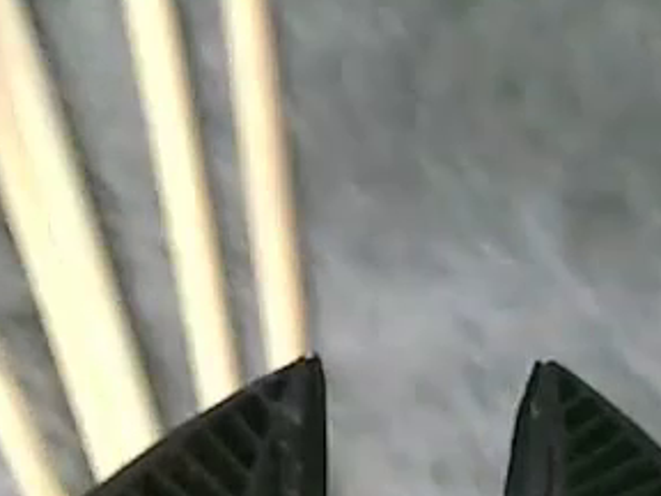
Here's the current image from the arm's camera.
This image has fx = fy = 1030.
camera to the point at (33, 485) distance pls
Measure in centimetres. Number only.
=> 16.9
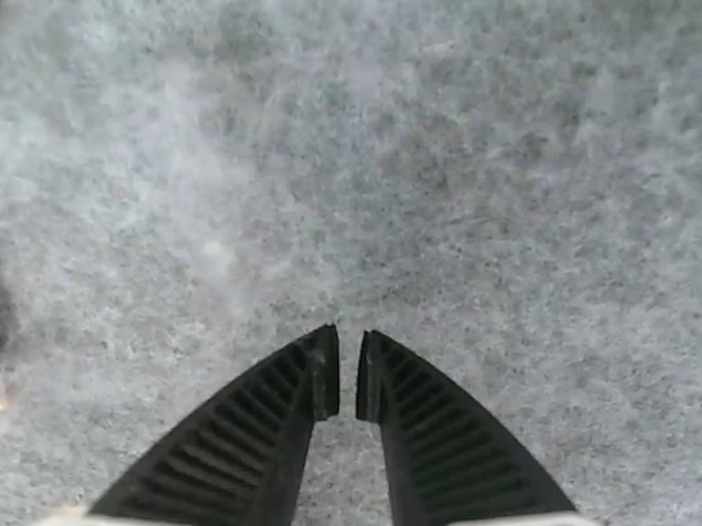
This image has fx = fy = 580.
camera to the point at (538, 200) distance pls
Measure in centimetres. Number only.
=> 12.0
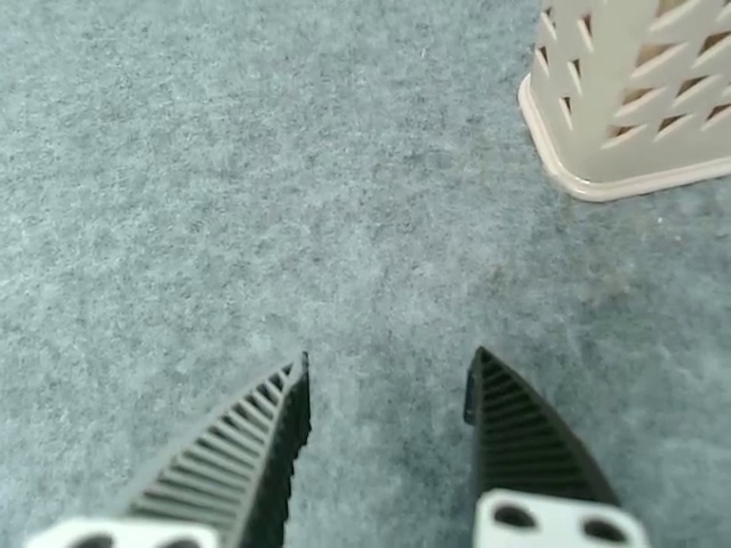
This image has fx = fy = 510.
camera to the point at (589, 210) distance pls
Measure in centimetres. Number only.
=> 17.3
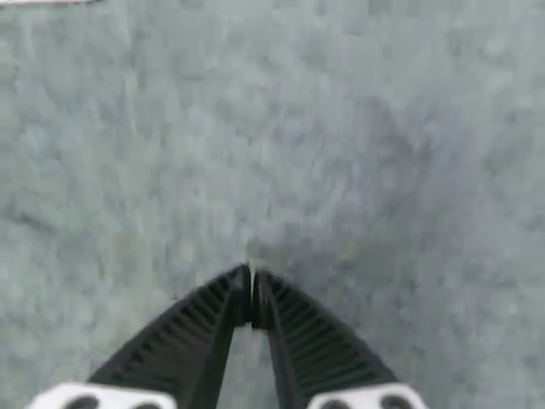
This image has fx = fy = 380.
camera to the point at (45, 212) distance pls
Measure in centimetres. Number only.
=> 15.4
